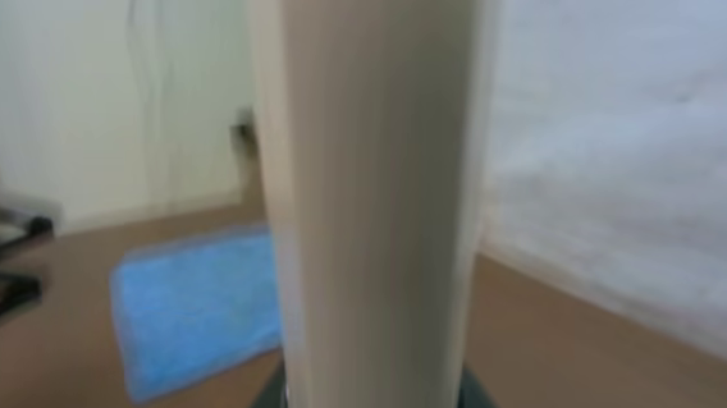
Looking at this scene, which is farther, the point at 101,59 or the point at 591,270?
the point at 101,59

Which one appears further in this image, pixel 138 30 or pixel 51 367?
pixel 138 30

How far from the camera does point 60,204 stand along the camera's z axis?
1.30m

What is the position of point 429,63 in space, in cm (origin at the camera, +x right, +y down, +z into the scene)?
(0.7, -1.5, 4.5)

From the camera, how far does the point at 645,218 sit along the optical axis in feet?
1.48

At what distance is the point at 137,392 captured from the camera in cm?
7.4

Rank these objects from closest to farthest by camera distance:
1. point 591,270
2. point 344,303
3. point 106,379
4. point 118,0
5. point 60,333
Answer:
1. point 344,303
2. point 106,379
3. point 60,333
4. point 591,270
5. point 118,0

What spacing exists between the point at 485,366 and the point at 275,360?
8.16 inches

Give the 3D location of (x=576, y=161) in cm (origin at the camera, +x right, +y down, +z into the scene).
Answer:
(26.0, -5.1, 50.8)

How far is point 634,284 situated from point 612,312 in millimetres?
43

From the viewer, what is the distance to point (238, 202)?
0.88 meters

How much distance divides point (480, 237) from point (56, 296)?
0.59 meters

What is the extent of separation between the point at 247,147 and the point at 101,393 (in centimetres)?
129.5

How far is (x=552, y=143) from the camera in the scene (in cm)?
53.2

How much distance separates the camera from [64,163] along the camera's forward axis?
4.210 ft

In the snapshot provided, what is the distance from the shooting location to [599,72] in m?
0.47

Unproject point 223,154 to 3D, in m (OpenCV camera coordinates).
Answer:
(-0.533, -0.190, 1.607)

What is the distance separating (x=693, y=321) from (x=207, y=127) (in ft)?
4.92

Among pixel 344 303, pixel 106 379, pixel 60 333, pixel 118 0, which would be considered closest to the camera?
pixel 344 303

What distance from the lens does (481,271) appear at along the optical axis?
1.936 feet

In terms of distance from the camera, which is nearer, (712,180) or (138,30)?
(712,180)

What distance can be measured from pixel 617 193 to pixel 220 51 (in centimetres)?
141.4

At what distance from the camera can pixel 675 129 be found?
16.50 inches
